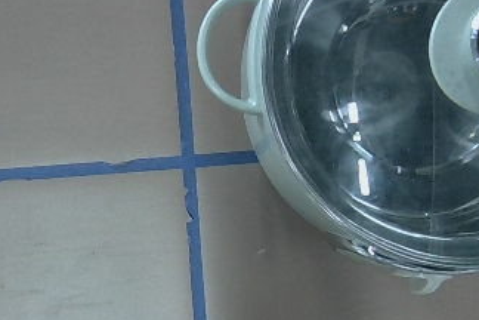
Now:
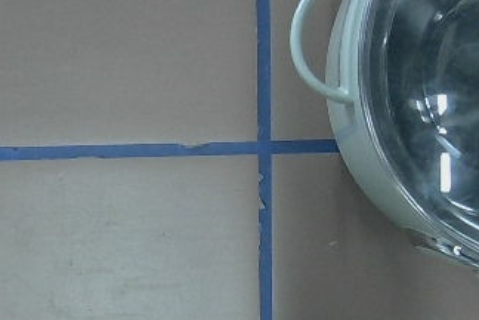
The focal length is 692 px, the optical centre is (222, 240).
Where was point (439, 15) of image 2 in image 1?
[344, 27]
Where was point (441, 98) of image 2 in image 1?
[351, 106]
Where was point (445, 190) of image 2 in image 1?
[363, 193]
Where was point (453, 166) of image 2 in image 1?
[369, 171]
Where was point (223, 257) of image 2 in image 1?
[155, 271]
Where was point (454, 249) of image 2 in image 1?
[369, 250]
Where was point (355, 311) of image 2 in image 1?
[287, 317]
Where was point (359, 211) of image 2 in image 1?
[285, 218]
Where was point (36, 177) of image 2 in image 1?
out of view
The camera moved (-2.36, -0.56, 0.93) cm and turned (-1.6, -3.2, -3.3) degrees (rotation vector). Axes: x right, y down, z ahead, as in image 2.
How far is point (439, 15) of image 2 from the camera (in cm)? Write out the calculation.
Same point in image 1: (344, 27)
Lens distortion: small
Without the rotation = (344, 27) rotated by (1.6, 3.2, 3.3) degrees = (399, 12)
Shift in x = 399 - 439 = -40 px
Pixels from centre = 399 - 222 = 177 px
Depth = (focal length × move right - pixels from centre × move ahead) / shift = (692 × (-2.36) - 177 × 0.93) / (-40) = (-1633.12 - 164.61) / (-40) = -1797.73 / (-40) = 44.9 cm
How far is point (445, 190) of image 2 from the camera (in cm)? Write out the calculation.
Same point in image 1: (363, 193)
Lens distortion: small
Without the rotation = (363, 193) rotated by (1.6, 3.2, 3.3) degrees = (407, 182)
Shift in x = 407 - 445 = -38 px
Pixels from centre = 407 - 222 = 185 px
Depth = (focal length × move right - pixels from centre × move ahead) / shift = (692 × (-2.36) - 185 × 0.93) / (-38) = (-1633.12 - 172.05) / (-38) = -1805.17 / (-38) = 47.5 cm
